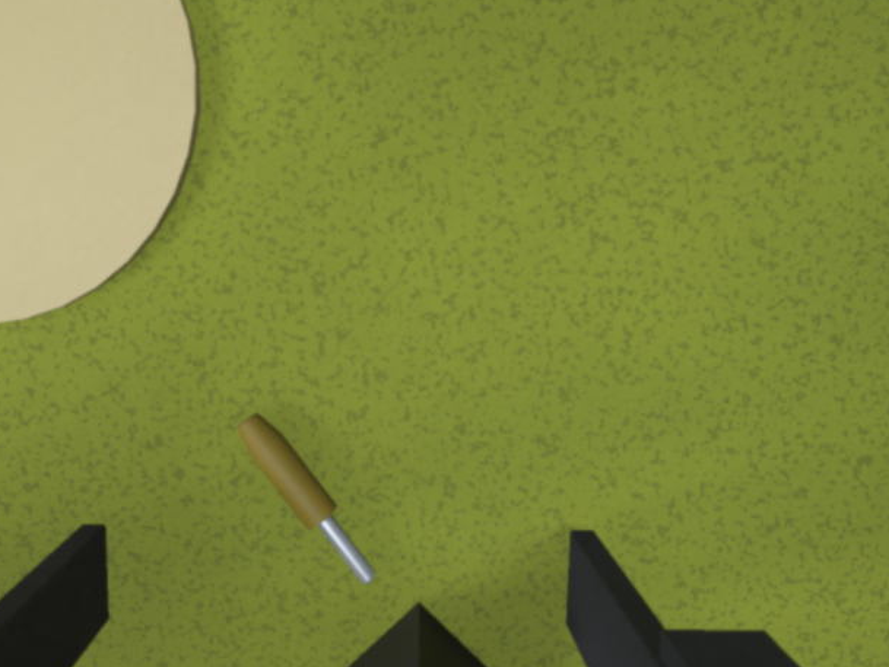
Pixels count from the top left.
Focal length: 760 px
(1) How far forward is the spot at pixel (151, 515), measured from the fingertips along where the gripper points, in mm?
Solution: 9 millimeters
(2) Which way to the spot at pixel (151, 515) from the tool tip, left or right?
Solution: left
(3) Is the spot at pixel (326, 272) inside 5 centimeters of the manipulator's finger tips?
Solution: no
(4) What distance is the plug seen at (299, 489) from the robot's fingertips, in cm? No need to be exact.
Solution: 2 centimeters
